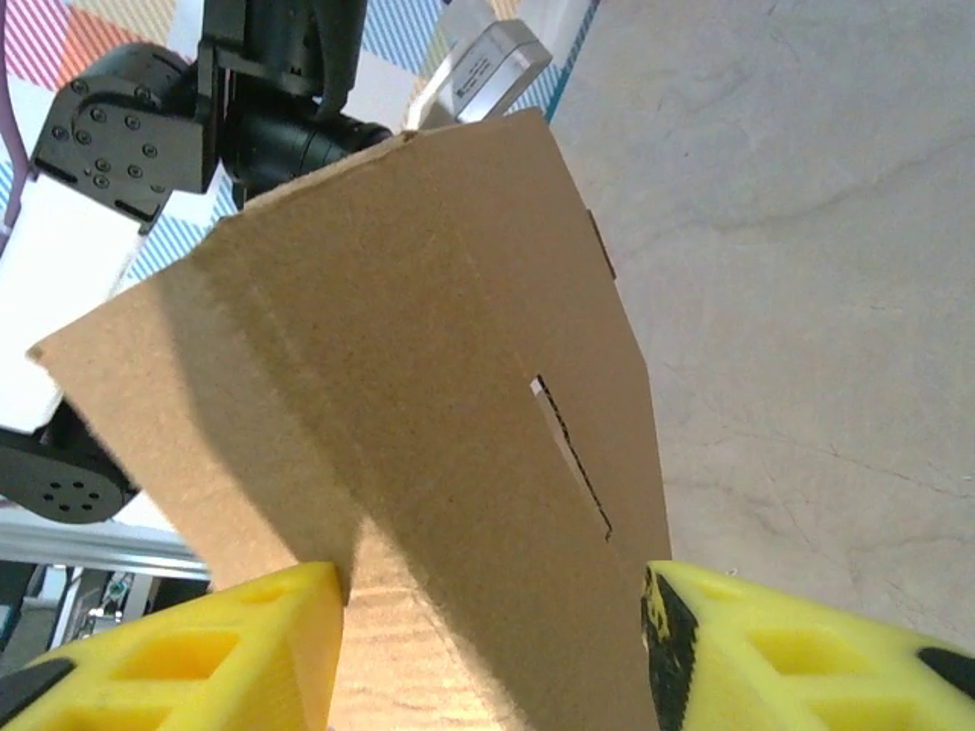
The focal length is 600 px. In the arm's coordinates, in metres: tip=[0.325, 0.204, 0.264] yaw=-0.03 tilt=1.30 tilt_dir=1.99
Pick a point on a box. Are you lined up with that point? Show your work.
Box: pixel (384, 381)
Spot straight below the gripper: (490, 593)
Error right in the picture: about 0.010 m (measured in the arm's xy plane; from this camera angle, the point appears left of the landing spot)
Error up in the picture: about 0.024 m
Picture right, in the arm's axes = (cos(yaw), sin(yaw)) = (cos(-0.03), sin(-0.03)) = (1.000, -0.030)
Picture up, in the arm's axes = (-sin(yaw), cos(yaw)) = (0.030, 1.000)
Move = error right * picture right + error up * picture up = 0.010 * (1.000, -0.030) + 0.024 * (0.030, 1.000) = (0.011, 0.024) m
Target = tip + move = (0.325, 0.204) + (0.011, 0.024) = (0.336, 0.228) m
Length of the move = sqrt(0.011^2 + 0.024^2) = 0.026 m
Lined up (within 0.02 m)? 0.026 >= 0.02, so no
